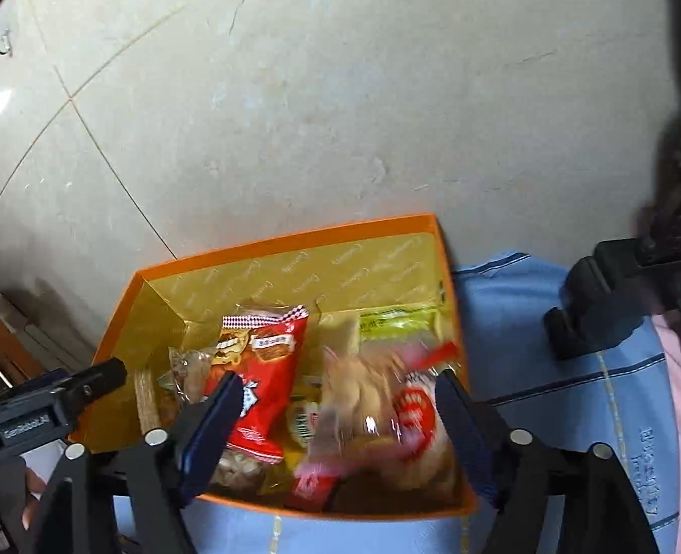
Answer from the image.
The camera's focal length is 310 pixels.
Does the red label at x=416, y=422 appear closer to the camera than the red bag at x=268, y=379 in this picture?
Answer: Yep.
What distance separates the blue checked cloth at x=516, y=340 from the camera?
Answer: 25.3 centimeters.
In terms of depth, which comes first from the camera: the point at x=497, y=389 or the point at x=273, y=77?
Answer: The point at x=273, y=77.
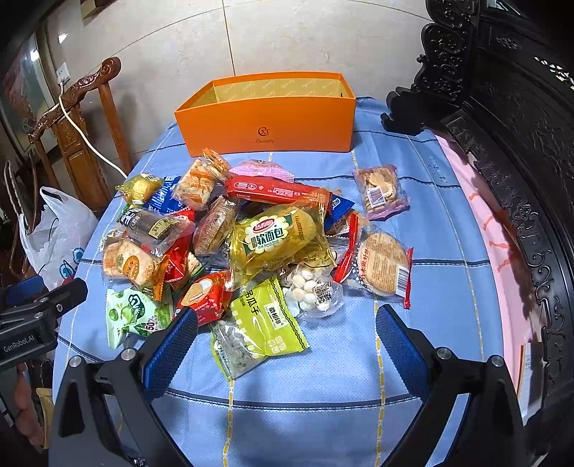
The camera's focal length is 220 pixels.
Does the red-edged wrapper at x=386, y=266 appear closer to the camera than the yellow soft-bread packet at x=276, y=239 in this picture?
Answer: Nope.
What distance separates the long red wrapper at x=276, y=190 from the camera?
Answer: 22.8 centimeters.
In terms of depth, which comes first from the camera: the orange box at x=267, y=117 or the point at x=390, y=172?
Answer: The point at x=390, y=172.
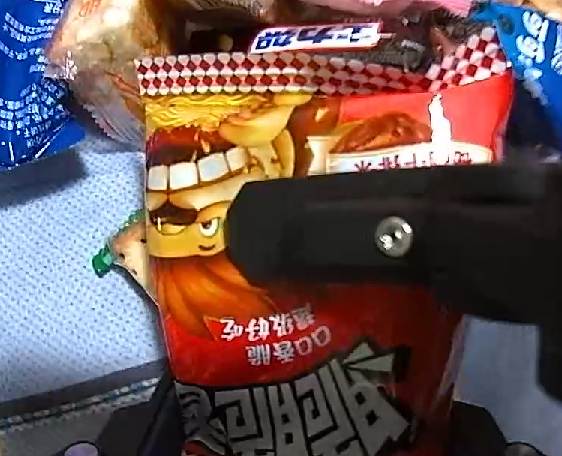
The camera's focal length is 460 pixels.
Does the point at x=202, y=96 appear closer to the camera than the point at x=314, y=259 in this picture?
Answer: Nope.
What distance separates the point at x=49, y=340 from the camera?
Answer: 12.8 centimeters.
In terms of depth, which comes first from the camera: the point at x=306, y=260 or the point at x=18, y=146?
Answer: The point at x=306, y=260.
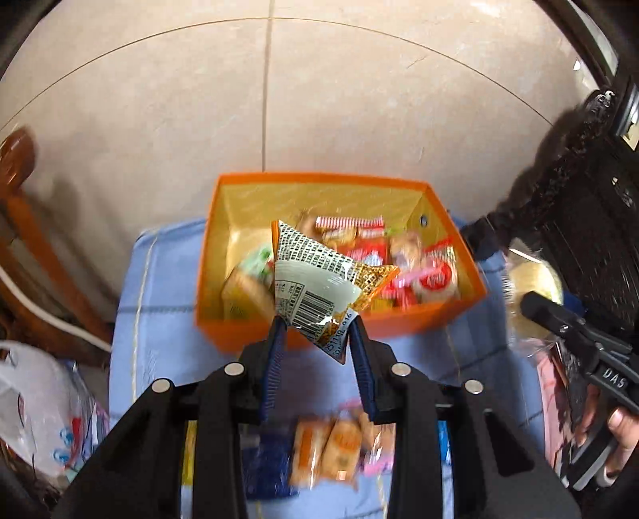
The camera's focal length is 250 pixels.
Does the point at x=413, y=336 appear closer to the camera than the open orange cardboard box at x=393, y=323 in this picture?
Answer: Nope.
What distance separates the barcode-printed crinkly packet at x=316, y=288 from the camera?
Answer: 10.3 centimeters.
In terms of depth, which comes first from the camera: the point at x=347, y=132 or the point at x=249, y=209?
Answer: The point at x=347, y=132.
